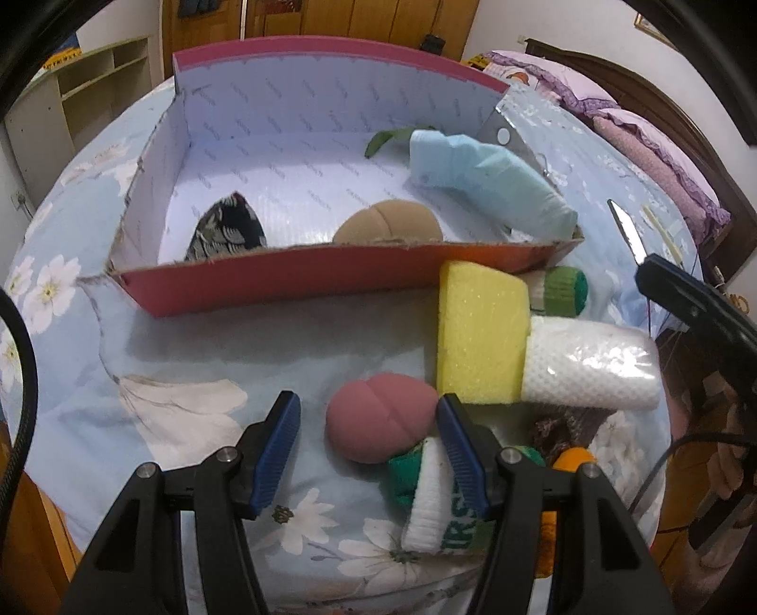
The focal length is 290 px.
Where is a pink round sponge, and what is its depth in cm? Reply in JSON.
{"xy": [377, 417], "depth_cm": 10.8}
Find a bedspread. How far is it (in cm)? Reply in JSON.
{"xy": [132, 387], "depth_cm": 10.7}
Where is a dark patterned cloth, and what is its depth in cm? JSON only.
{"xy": [230, 227], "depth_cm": 11.7}
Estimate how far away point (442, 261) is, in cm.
13.6
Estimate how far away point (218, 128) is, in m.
0.177
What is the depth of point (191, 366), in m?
0.122
